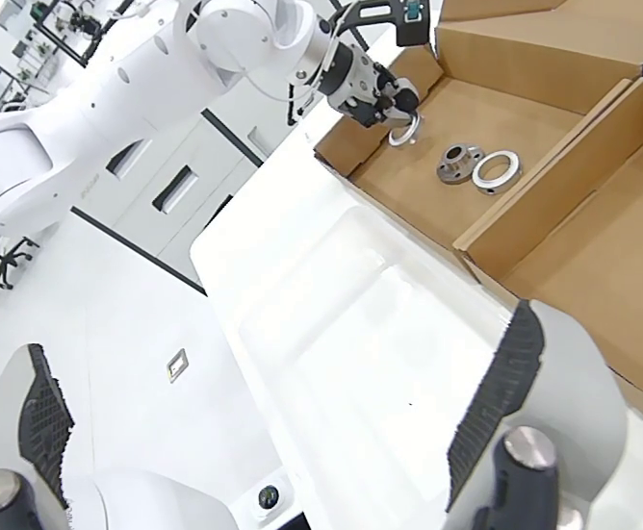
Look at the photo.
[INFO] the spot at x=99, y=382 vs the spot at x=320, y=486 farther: The spot at x=99, y=382.
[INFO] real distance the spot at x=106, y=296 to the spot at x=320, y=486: 115.7 inches.
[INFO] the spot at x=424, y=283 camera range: 20.3 inches.
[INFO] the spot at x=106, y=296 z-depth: 118.0 inches.
